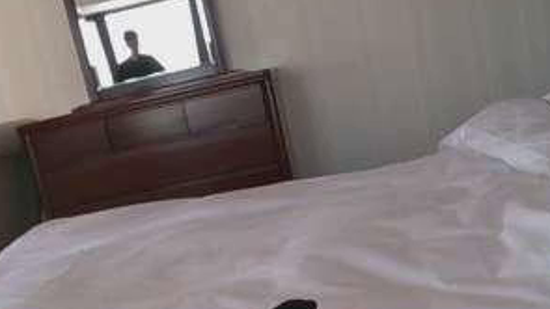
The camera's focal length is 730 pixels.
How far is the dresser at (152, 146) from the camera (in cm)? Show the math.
Physical size ≈ 113.4 cm
Edges: (35, 170), (280, 121)
Apparent size = √((280 − 35)² + (170 − 121)²) = 250 px
Depth = focal length × physical size ÷ apparent size = 730 × 113.4 ÷ 250 = 331.1 cm
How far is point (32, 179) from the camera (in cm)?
361.6
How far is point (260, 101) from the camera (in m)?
3.19
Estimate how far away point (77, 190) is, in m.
3.33
